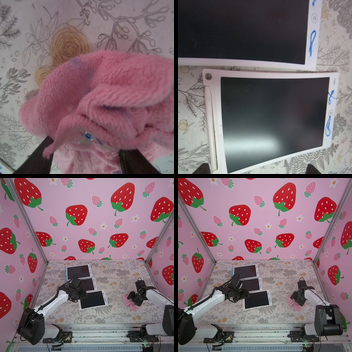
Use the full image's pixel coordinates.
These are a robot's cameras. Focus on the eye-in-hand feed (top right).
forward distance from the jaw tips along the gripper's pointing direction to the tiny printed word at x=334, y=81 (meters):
0.162
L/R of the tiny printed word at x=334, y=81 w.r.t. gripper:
right
